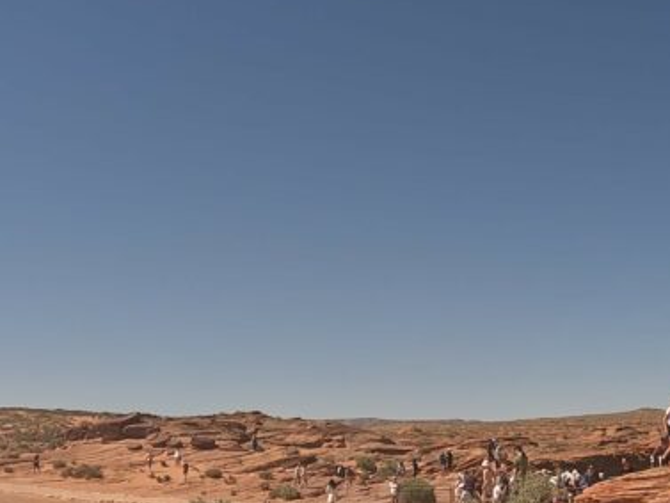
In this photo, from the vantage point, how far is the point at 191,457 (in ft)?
193

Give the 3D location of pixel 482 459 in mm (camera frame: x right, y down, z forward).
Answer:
(8265, 11780, 46185)

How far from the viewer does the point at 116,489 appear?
1962 inches

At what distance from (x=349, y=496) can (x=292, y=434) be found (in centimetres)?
3421

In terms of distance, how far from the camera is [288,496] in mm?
39097

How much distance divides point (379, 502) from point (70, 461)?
35209 mm

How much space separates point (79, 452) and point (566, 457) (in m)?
41.2

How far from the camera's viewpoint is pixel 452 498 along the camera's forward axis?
1315 inches

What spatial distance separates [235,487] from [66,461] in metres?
22.3

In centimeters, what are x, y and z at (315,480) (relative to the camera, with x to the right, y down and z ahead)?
(-103, 1268, 4531)

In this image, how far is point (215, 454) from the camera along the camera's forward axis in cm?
6069

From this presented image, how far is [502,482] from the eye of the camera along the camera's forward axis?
25.3m

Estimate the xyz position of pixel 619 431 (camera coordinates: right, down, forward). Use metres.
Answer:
(21.66, 13.88, 62.77)

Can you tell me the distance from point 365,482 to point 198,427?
35.0m

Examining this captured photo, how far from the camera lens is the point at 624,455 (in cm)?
3732

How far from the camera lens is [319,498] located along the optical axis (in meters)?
39.3

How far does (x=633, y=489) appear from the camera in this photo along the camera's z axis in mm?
16157
